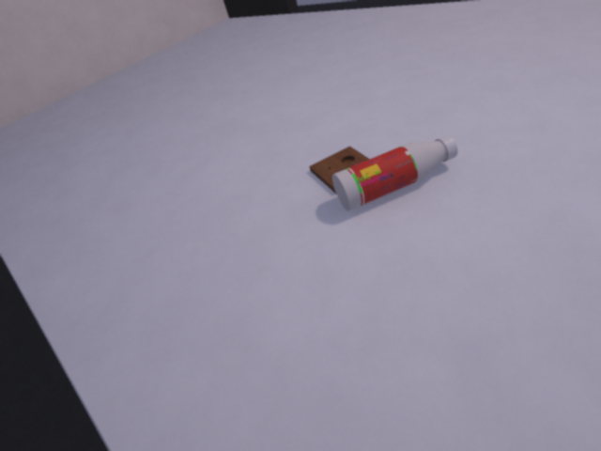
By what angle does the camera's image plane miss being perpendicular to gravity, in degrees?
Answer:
49
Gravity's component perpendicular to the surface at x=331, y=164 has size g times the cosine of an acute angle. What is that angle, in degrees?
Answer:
0
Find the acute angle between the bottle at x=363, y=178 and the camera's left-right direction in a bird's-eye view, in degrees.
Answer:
19
